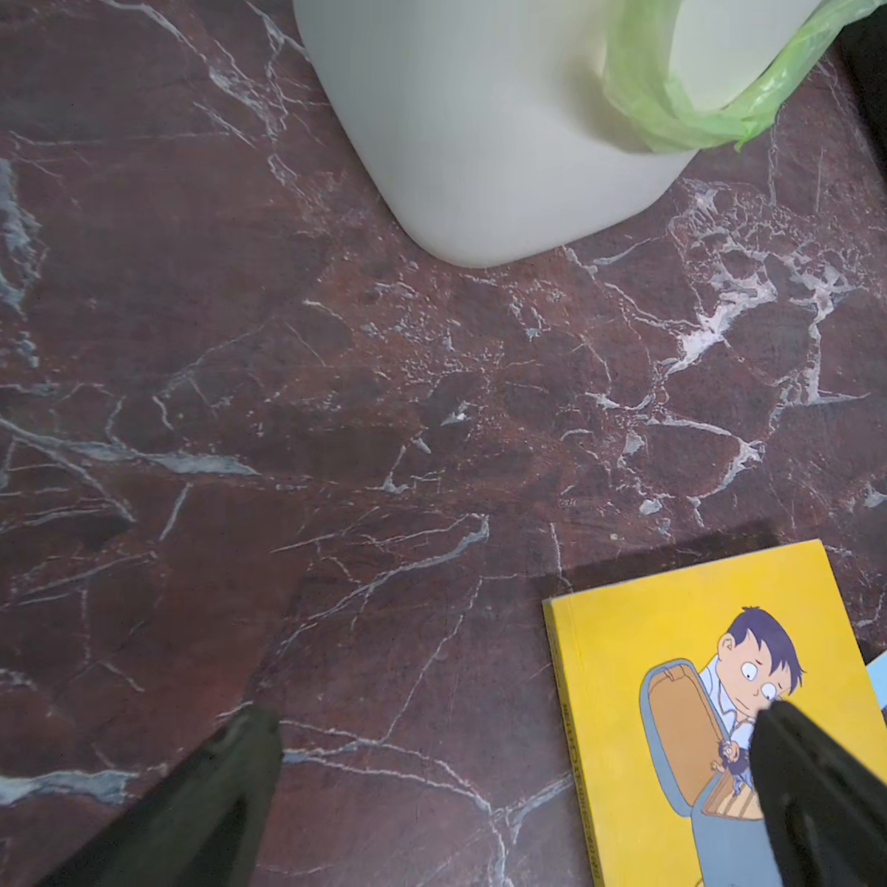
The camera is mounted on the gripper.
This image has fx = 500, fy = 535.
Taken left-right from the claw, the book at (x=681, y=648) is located 73 millimeters to the right.
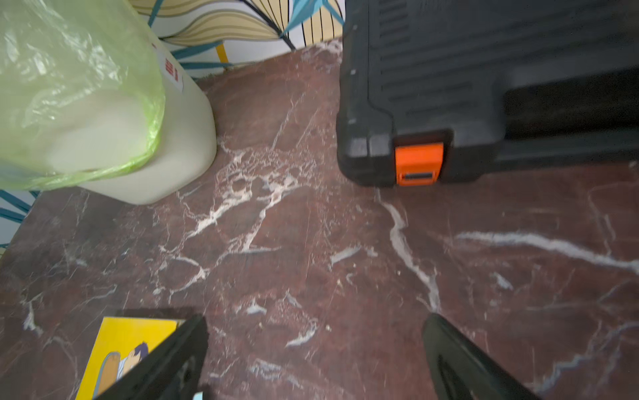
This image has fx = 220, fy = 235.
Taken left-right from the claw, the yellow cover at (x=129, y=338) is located 222 millimeters to the left.
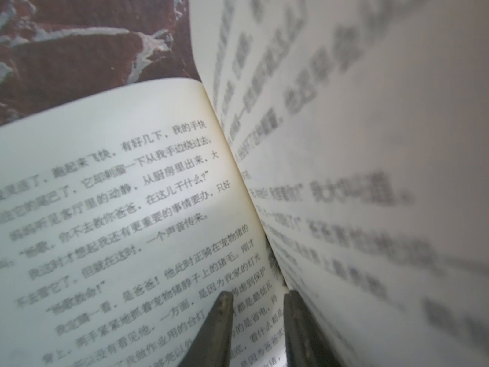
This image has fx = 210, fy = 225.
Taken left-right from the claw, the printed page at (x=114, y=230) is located 56 millimeters to the left.
